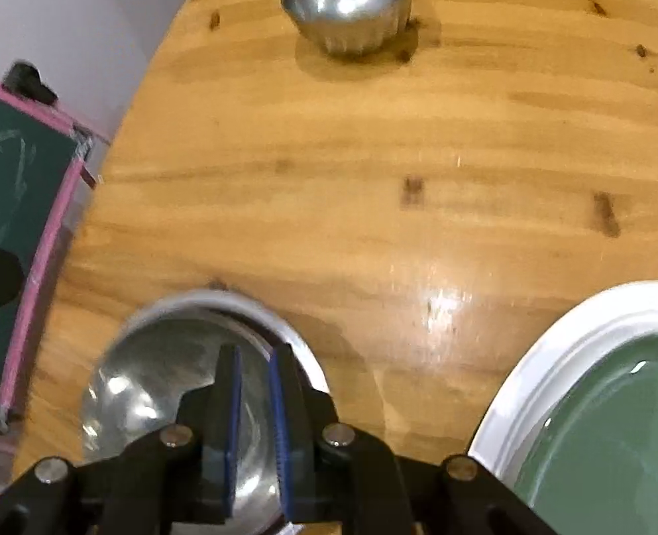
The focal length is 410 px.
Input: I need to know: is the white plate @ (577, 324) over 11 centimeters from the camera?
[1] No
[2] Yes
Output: [2]
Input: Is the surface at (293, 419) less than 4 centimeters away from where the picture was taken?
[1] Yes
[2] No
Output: [2]
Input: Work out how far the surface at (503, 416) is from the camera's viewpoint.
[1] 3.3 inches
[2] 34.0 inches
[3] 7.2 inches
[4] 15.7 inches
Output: [3]
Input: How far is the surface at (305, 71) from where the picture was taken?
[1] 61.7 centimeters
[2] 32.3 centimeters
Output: [2]
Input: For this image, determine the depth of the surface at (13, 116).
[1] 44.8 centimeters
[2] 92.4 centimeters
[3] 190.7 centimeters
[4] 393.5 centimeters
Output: [1]
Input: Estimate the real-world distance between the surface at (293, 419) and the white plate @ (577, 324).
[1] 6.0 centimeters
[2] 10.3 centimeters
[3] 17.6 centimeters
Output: [3]
